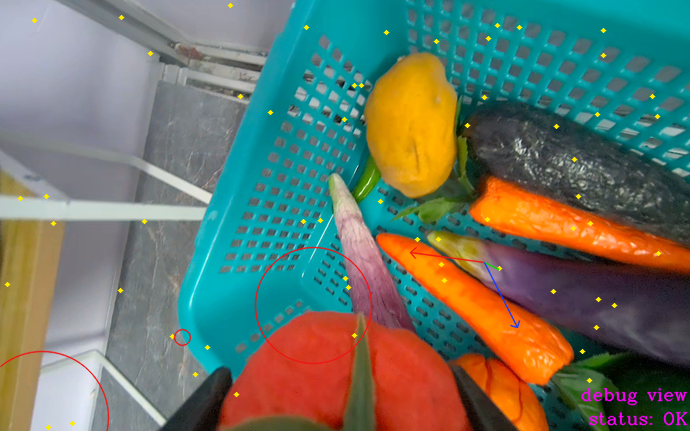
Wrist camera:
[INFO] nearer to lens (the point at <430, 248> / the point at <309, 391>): the point at <309, 391>
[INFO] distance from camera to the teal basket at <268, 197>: 20cm
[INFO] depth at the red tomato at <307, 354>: 7cm
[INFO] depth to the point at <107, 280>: 40cm
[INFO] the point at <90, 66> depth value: 33cm
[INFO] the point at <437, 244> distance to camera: 21cm
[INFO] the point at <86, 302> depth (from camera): 39cm
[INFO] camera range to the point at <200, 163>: 33cm
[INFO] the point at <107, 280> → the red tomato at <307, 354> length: 48cm
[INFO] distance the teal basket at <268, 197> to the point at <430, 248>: 12cm
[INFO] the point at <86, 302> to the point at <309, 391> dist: 49cm
